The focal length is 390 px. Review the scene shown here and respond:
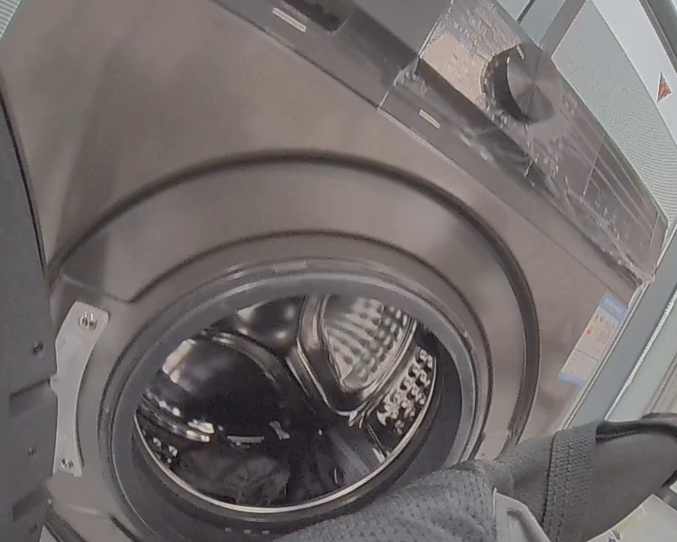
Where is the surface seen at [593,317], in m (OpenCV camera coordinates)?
(0.267, 0.049, 0.351)

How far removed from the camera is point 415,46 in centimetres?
21.6

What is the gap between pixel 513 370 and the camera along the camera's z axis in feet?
1.13

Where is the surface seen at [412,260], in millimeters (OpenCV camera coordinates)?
(53, -8, 287)

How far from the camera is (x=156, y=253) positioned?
0.24 metres

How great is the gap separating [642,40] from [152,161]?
1.80 m

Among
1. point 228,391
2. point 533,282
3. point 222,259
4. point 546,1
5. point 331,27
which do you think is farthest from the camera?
point 546,1

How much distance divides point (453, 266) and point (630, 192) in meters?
0.21

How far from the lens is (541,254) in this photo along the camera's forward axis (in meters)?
0.30

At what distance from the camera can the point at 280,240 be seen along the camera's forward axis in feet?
0.84

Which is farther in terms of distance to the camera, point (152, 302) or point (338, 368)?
point (338, 368)

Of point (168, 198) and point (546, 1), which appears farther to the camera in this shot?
point (546, 1)

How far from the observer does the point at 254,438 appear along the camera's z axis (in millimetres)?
578

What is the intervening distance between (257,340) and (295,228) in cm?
34.8

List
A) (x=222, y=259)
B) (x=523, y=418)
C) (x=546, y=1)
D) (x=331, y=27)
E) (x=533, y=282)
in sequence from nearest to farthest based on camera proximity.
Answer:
(x=331, y=27) → (x=222, y=259) → (x=533, y=282) → (x=523, y=418) → (x=546, y=1)

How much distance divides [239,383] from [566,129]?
1.800ft

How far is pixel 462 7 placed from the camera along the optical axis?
22.1 cm

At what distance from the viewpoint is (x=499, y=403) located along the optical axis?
35.6cm

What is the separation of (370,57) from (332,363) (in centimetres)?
49.4

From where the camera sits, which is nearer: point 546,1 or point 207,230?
point 207,230

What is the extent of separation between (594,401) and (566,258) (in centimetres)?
192.8

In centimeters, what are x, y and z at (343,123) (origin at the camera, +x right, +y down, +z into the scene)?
(0.0, -8.8, 23.2)

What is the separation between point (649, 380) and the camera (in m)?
1.53
